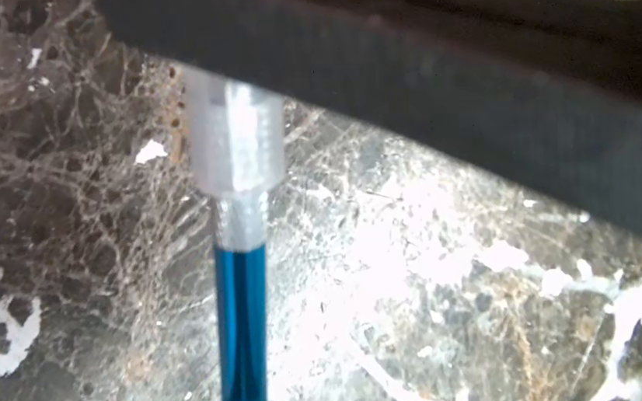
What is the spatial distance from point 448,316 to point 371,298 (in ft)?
0.086

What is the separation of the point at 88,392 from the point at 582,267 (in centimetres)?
15.5

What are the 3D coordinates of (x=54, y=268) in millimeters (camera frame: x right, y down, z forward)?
(-71, 17, 132)

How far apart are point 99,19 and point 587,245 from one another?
6.38 inches

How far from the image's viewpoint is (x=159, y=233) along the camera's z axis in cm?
13.9

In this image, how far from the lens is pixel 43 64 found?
123mm

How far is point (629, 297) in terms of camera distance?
0.192 meters

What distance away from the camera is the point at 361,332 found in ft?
0.536

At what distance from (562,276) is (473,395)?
45 millimetres

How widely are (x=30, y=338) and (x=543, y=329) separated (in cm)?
15.4

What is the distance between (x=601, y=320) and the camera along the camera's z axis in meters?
0.190

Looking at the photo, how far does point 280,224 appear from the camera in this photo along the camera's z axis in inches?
5.91

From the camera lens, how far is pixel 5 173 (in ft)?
0.408

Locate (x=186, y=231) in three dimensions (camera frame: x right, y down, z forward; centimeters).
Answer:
(-3.8, 0.7, 14.2)

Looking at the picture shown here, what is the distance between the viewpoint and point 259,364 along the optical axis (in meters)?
0.084

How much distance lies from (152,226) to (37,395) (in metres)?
0.052

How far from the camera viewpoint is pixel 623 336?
0.194m

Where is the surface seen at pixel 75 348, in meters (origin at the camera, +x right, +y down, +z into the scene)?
(-0.067, 0.037, 0.137)
